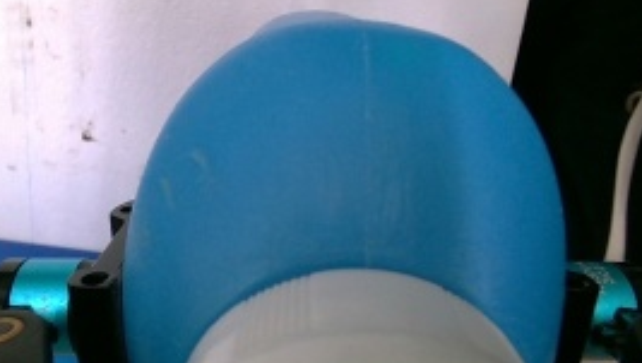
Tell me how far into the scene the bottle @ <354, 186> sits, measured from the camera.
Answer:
About 8.1 cm from the camera.
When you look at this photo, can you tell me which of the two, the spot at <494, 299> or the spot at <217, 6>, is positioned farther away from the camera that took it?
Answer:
Looks like the spot at <217, 6>.
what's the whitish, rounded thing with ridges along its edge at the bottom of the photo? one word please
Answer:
cap
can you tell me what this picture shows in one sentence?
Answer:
a big blue plastic bottle with a whitish cap fills most of the view, with black and teal gripper parts on either side and a white and black background behind it.
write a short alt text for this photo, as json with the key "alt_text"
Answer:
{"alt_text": "close-up of a blue plastic bottle with a white cap between black and teal gripper parts"}
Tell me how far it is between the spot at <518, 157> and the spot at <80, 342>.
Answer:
approx 8.2 cm
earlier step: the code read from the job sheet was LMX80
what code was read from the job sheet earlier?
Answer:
the code from the job sheet was LMX80.
